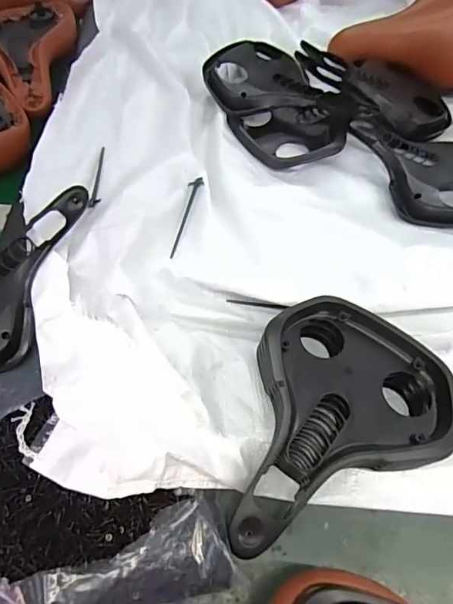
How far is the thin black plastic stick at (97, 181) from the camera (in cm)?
56.3
